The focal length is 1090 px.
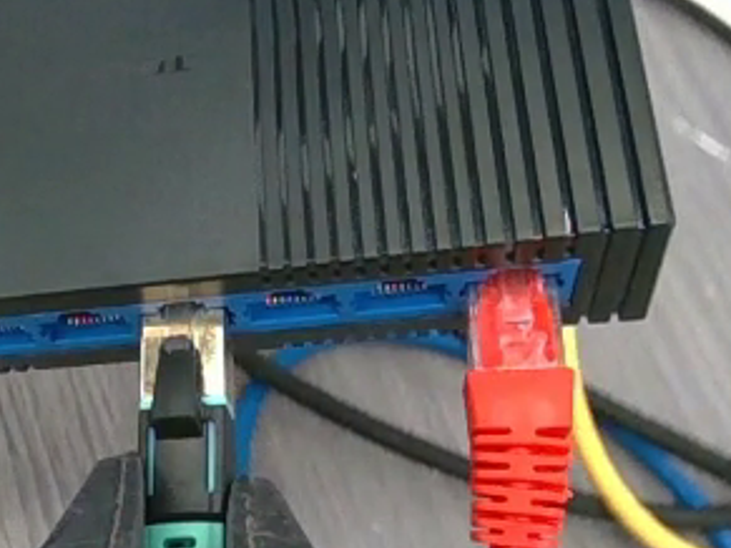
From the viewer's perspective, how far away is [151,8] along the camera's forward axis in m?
0.156

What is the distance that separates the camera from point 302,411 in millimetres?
282

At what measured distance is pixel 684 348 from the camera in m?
0.342

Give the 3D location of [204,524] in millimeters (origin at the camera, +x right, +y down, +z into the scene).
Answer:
(-20, 32, 134)

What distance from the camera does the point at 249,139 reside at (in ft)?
0.474

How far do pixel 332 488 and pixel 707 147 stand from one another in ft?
0.636

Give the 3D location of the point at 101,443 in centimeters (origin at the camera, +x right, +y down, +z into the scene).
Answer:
(-6.4, 4.1, 25.6)

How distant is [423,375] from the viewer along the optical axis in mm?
302

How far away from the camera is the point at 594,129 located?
0.141m

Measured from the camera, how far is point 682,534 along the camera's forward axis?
12.07 inches

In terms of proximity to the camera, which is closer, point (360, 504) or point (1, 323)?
point (1, 323)

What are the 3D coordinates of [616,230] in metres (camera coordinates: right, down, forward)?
(0.029, -0.005, 0.134)

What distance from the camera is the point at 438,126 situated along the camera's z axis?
0.143 metres

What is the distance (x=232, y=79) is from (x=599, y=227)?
52 mm

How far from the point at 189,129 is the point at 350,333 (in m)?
0.036

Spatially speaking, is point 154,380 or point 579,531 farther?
point 579,531

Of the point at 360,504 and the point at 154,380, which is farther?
the point at 360,504

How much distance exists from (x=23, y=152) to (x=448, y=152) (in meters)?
0.057

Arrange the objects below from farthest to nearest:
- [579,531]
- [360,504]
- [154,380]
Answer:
[579,531], [360,504], [154,380]

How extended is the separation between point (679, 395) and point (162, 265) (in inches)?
9.08

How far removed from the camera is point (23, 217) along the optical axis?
0.467ft

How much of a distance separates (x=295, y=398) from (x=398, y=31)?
0.457 ft

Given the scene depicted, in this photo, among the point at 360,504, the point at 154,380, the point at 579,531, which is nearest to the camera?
the point at 154,380
